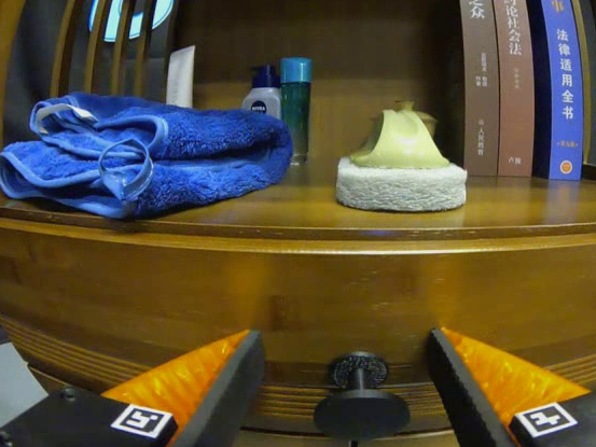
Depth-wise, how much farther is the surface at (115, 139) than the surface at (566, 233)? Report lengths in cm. 6.2
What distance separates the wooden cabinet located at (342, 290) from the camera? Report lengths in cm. 13.1
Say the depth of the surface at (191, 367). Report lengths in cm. 11.4
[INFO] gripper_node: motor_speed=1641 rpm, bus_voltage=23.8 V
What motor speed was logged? 1641 rpm
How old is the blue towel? The photo doesn't show how old the towel is.
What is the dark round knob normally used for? It is normally used for pulling a drawer open or pushing it closed.
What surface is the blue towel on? A shiny brown wooden shelf
